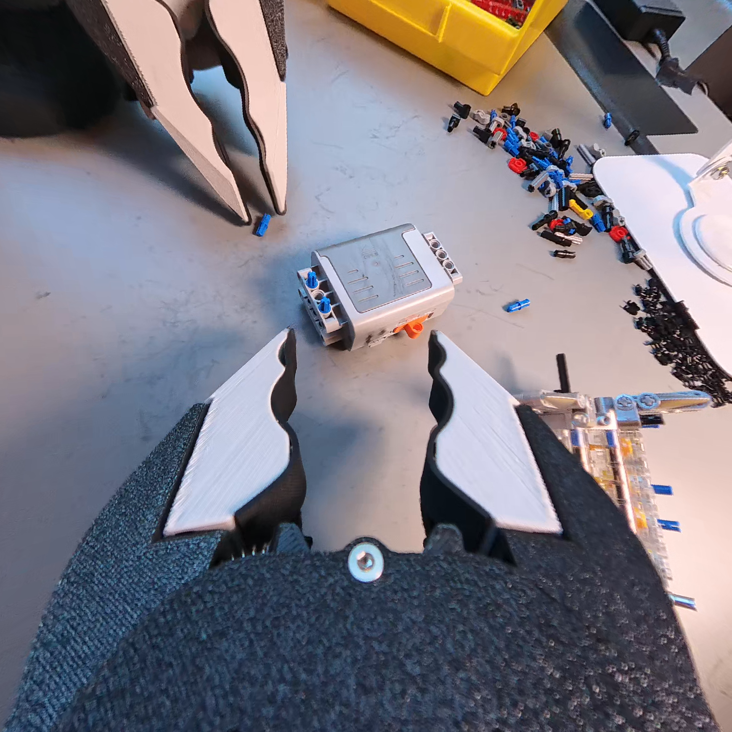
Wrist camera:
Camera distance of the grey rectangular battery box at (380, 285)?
roughly 6.5 in
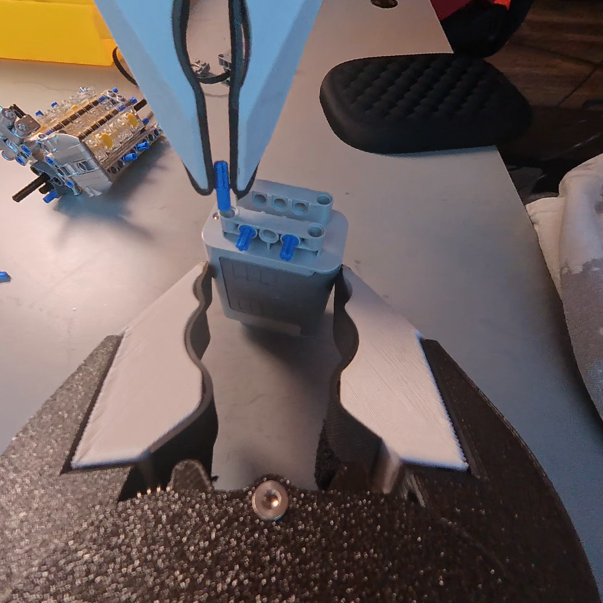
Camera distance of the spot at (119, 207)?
roughly 8.6 in
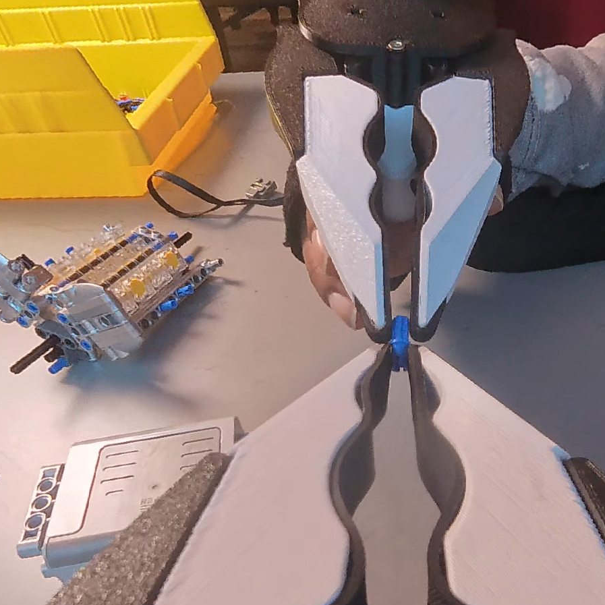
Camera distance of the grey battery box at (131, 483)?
roughly 8.2 in
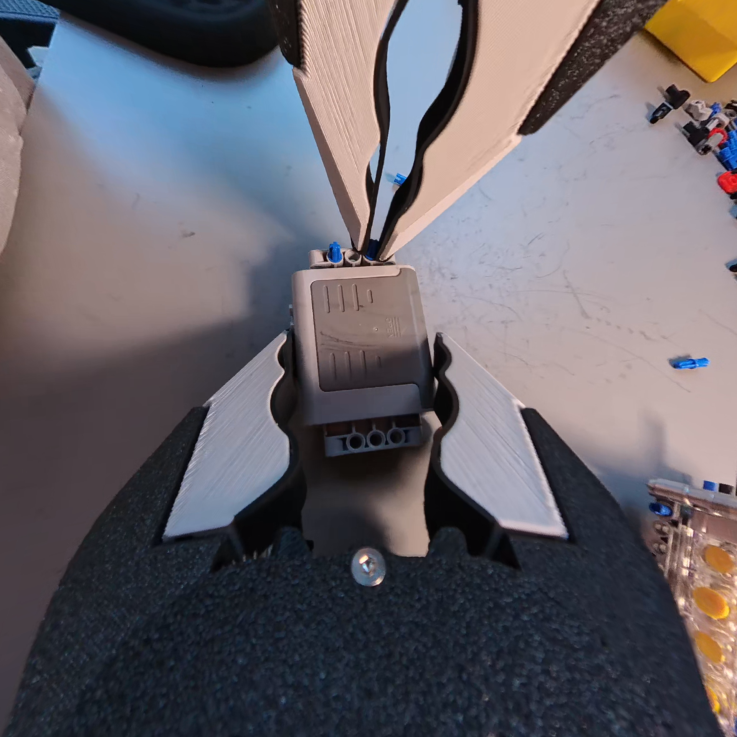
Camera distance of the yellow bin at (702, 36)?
roughly 8.5 in
